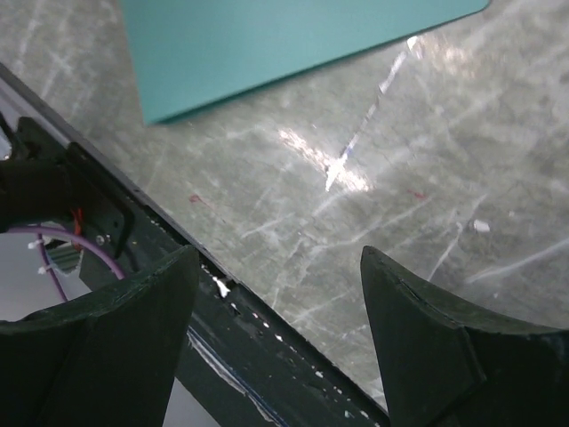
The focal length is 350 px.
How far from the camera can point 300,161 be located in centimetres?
23.0

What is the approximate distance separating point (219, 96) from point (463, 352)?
0.761 ft

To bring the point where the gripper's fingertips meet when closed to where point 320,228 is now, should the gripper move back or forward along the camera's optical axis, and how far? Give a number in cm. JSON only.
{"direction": "forward", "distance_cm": 8.1}

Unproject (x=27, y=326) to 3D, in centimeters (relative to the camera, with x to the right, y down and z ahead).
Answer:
(-4.9, 2.1, 6.4)

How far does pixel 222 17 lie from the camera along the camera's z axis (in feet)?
0.788

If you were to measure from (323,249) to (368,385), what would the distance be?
0.313ft

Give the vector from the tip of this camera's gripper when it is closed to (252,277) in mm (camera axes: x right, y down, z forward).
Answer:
(-25, 32, 117)

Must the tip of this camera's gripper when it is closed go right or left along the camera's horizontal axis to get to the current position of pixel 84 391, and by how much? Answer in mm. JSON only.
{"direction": "left", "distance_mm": 37}

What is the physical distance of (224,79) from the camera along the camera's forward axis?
246 mm

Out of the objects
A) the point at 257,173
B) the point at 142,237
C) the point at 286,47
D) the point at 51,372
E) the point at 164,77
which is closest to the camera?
the point at 51,372

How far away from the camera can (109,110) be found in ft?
1.048

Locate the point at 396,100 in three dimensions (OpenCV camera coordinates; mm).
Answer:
(58, -62, 194)

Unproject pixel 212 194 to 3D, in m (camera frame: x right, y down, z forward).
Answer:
(-0.062, -0.014, 0.273)

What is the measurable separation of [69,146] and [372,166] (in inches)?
12.49

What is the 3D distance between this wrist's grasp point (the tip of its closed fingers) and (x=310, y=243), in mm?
88

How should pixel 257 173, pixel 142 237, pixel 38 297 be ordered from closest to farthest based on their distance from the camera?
1. pixel 257 173
2. pixel 142 237
3. pixel 38 297

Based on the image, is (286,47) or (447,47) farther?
(286,47)

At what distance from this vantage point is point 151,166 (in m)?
0.303

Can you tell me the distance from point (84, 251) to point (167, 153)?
16.4 centimetres

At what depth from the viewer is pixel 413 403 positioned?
88 millimetres

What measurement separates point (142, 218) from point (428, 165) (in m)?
0.246

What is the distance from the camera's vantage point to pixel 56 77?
1.162ft

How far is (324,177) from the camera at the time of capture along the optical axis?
22.3cm

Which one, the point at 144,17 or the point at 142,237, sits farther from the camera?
the point at 142,237

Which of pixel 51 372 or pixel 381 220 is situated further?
pixel 381 220

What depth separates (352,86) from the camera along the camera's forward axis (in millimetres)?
205
